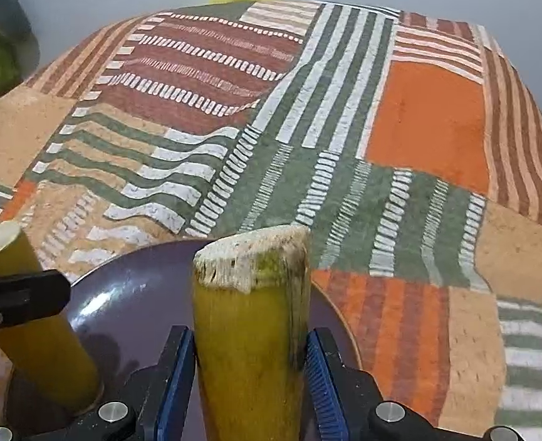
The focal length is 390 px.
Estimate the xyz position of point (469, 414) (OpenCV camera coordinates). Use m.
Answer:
(0.106, 0.099, 0.165)

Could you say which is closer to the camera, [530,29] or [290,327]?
[290,327]

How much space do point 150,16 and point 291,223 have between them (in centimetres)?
35.8

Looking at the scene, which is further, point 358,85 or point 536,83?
point 536,83

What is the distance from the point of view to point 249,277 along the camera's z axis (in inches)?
3.84

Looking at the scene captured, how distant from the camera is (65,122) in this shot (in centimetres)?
35.2

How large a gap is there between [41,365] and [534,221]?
0.376m

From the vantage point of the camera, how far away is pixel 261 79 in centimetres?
39.4

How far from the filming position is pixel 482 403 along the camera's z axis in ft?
0.548

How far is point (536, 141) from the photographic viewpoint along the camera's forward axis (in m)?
0.369

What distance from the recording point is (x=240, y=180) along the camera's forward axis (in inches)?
12.26

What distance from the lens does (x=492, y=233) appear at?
0.289 meters

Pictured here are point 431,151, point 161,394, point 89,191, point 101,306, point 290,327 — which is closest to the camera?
point 161,394

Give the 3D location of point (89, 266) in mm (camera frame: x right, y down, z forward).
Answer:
(-122, 30, 240)

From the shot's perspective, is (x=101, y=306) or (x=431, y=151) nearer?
(x=101, y=306)

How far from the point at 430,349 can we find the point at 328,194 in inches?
5.82

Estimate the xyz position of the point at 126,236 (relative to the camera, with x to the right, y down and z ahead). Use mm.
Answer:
(-98, 10, 252)

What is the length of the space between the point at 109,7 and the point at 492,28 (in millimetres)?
1277

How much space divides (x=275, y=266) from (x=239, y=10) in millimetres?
460

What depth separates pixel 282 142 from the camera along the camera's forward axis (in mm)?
340

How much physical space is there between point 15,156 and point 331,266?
1.057 feet

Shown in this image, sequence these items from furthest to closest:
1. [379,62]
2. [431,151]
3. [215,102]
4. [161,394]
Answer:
[379,62] → [215,102] → [431,151] → [161,394]

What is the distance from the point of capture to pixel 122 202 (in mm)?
296
